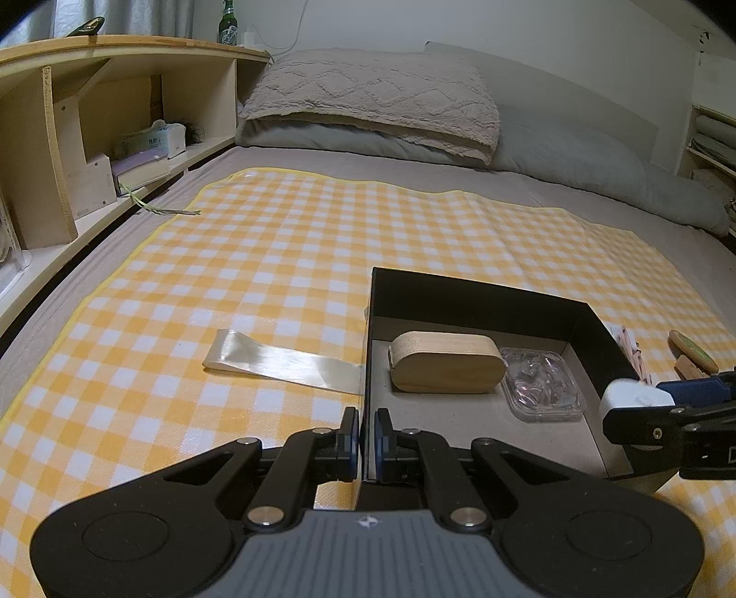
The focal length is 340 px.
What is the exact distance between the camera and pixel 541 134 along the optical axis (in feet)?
2.78

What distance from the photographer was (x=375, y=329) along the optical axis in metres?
0.27

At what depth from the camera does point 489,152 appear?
0.78 meters

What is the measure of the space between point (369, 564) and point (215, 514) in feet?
0.10

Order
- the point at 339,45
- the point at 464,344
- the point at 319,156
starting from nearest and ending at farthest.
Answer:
the point at 464,344 → the point at 319,156 → the point at 339,45

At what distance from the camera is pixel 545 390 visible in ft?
0.82

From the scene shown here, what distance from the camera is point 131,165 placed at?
41.9cm

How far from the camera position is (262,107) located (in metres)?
0.70

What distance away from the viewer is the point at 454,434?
0.22m

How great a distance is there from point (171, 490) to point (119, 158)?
86.8cm

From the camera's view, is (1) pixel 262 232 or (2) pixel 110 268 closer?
(2) pixel 110 268

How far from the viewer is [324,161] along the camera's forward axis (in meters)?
0.71

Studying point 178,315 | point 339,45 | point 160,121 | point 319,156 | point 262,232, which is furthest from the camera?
point 339,45

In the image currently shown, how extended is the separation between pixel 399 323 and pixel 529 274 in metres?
0.25

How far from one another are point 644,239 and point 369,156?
0.75 meters

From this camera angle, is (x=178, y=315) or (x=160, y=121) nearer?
(x=178, y=315)

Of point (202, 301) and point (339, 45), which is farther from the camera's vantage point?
point (339, 45)

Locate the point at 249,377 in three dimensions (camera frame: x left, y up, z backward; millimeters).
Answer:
(80, -29, -226)

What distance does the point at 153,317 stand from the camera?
0.26 m

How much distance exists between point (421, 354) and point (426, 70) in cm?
90.0

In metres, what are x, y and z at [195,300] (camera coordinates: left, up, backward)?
(0.154, 0.032, -0.282)

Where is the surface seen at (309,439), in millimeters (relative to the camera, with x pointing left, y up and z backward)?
(16, -29, -94)

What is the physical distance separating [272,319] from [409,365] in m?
0.12
